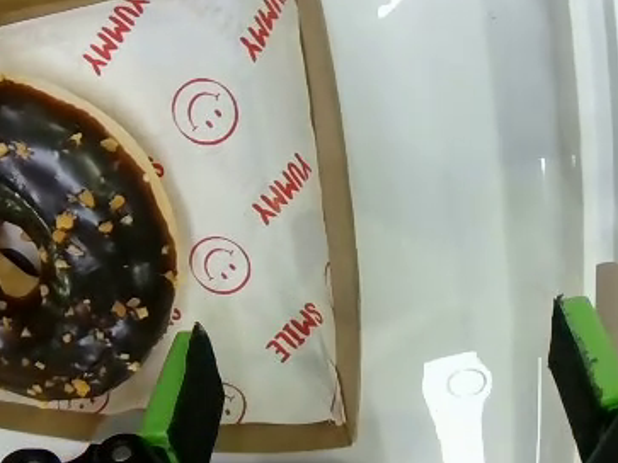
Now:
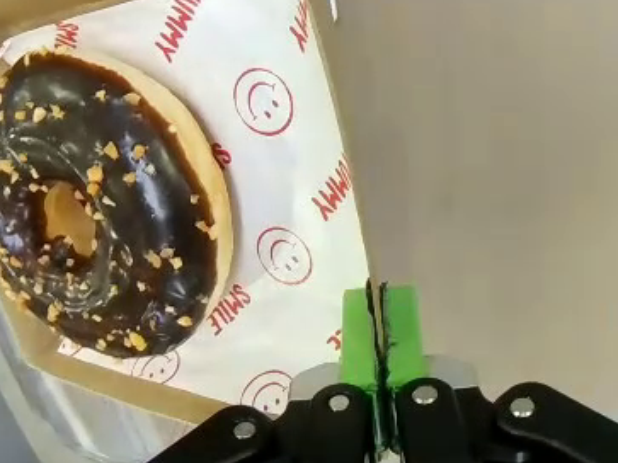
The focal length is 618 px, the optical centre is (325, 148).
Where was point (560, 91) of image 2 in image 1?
out of view
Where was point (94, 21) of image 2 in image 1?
moved
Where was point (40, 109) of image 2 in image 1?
moved
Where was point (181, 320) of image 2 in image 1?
moved
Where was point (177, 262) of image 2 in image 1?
moved
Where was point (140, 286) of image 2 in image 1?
moved
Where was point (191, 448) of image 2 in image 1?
on the gripper
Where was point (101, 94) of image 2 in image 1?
moved
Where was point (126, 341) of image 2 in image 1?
moved
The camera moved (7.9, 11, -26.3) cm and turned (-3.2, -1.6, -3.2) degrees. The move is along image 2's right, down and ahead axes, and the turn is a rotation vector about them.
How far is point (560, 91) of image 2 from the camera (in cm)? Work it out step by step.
Same point in image 1: out of view, so can't triangulate
Depth ≈ 43.4 cm
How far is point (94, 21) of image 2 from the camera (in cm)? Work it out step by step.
Same point in image 1: it moved, so can't triangulate
Depth ≈ 16.1 cm
